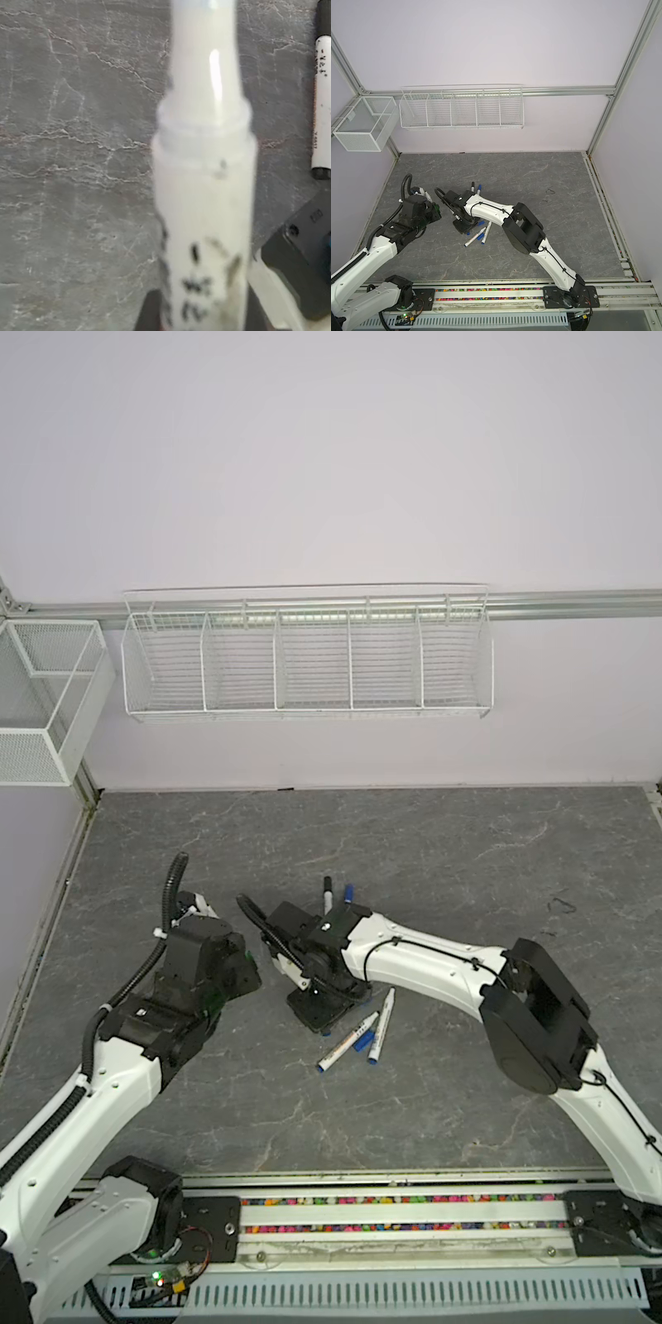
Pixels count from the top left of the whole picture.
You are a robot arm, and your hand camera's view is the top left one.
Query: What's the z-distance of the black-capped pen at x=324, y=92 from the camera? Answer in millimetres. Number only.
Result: 277
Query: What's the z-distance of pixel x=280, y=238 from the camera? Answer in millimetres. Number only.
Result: 156
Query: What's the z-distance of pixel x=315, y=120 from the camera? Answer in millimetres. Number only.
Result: 276
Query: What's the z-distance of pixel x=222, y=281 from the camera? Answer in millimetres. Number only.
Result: 59
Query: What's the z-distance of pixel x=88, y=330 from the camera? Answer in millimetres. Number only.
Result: 222
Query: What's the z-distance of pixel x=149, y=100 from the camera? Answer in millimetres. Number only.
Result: 250
